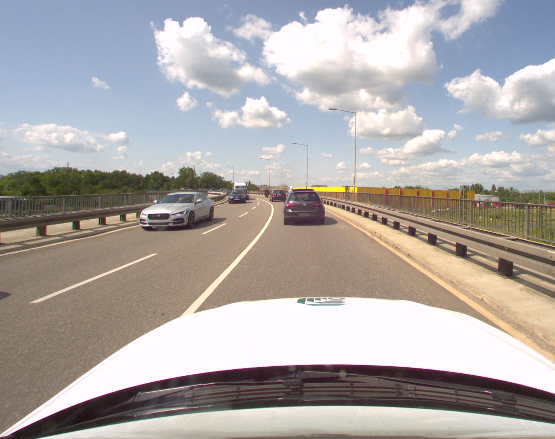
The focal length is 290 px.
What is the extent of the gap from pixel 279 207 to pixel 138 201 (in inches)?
372

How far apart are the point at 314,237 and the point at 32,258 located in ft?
22.4

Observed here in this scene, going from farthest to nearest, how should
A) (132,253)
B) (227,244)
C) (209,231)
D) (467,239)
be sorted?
(209,231) → (227,244) → (132,253) → (467,239)

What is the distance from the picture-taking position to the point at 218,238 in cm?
943

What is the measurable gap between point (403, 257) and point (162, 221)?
9.17 metres

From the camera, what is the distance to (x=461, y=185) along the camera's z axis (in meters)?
22.3

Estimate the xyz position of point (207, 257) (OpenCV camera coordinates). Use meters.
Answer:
(-1.48, 0.80, 6.92)

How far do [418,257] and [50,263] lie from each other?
7783 millimetres

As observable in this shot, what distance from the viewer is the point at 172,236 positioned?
10.3m

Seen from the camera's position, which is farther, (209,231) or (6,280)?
(209,231)

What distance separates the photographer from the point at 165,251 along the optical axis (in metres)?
7.88

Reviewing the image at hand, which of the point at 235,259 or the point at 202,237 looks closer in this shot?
the point at 235,259

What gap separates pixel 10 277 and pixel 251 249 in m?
4.36

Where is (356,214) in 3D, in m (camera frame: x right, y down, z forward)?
(4.18, -0.28, 14.96)

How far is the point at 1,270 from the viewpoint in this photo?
21.8ft

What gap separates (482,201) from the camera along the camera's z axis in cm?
877

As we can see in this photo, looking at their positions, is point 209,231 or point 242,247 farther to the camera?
point 209,231

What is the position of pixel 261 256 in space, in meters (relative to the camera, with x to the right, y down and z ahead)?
(-0.30, 0.80, 6.80)

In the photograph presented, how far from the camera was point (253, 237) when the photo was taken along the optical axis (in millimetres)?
9387

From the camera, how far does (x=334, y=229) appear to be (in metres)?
10.5

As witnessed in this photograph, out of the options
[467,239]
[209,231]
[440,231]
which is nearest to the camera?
[467,239]

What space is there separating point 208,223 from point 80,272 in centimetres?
751

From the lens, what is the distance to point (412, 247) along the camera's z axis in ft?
21.9
